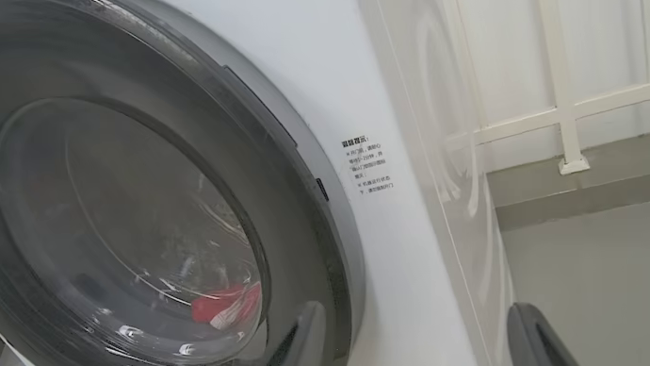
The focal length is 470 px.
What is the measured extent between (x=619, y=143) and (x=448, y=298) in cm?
98.7

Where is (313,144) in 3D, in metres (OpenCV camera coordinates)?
(-0.009, -0.028, 0.368)

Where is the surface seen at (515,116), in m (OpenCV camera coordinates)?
(0.479, -0.170, 1.141)

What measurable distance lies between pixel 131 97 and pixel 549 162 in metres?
1.060

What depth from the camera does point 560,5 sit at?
1050mm

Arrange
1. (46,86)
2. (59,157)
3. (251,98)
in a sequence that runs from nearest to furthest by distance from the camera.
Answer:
(251,98) → (46,86) → (59,157)

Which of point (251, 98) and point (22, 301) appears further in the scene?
point (22, 301)

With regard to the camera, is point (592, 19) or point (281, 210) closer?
point (281, 210)

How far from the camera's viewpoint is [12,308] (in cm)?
55.2

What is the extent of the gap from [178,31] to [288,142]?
102 mm

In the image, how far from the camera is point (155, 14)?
1.164ft

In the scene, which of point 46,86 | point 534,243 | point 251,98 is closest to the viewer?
point 251,98

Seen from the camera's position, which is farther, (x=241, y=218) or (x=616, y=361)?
(x=616, y=361)

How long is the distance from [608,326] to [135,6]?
2.497 feet

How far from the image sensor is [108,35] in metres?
0.337

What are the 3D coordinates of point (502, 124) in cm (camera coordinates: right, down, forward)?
(43.0, -14.5, 110.3)

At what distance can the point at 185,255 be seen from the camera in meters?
0.571

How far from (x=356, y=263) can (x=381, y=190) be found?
0.215 ft

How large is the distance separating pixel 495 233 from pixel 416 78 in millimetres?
365

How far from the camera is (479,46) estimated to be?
1.117 m

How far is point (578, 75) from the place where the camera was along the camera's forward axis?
42.88 inches

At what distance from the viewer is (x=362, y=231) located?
396 mm

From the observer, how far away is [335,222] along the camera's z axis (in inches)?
14.09
